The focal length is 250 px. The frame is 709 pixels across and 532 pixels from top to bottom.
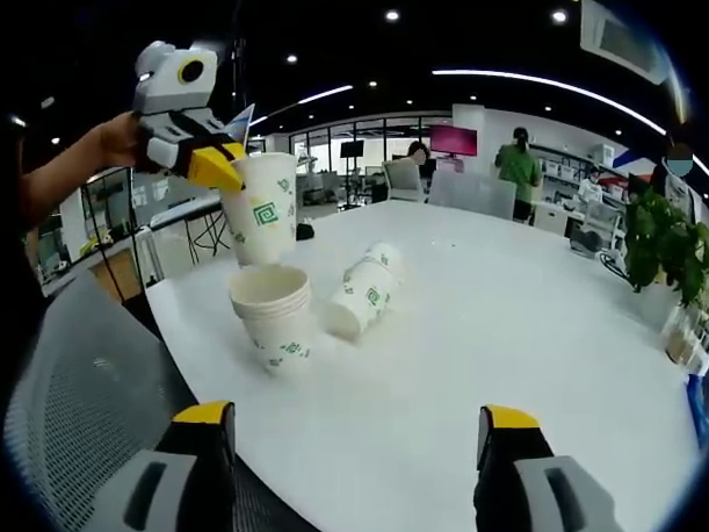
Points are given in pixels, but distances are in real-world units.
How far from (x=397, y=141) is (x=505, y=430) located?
579.7 cm

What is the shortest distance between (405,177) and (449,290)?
6.543 feet

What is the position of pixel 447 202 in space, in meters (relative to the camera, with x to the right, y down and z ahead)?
(0.466, -0.326, 1.147)

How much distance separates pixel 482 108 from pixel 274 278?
5.223 metres

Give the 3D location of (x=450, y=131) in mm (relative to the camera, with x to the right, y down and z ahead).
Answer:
(1166, -1670, 2514)

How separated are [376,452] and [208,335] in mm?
267

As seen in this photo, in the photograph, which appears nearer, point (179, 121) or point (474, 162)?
point (179, 121)

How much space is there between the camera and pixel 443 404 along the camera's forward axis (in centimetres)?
18.9

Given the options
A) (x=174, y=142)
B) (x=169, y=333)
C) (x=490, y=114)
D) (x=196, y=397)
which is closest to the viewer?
(x=174, y=142)

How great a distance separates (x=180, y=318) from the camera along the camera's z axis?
0.322m

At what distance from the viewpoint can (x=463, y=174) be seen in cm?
109.8

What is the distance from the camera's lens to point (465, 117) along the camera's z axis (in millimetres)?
3779

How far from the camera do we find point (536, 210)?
6.716 ft

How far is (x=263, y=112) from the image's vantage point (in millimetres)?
4391

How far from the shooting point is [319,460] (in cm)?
14.4

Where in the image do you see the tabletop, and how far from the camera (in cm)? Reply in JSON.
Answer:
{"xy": [505, 328], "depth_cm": 28.7}

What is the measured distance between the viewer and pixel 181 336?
282 millimetres

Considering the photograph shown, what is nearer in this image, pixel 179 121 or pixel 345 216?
pixel 179 121
